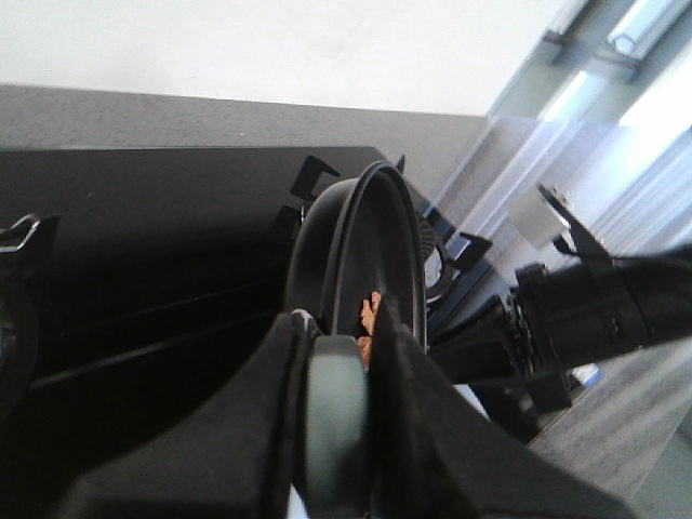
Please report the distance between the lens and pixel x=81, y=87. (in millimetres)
Somewhere near 543 millimetres.
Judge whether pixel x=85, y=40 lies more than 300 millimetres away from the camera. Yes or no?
yes
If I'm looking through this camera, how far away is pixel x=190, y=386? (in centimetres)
Around 34.9 centimetres.
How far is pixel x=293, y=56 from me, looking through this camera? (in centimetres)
Somewhere near 68.2 centimetres.
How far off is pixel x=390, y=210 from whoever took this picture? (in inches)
Depth: 11.5 inches.
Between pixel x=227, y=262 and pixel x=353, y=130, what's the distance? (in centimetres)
Around 39.6 centimetres.
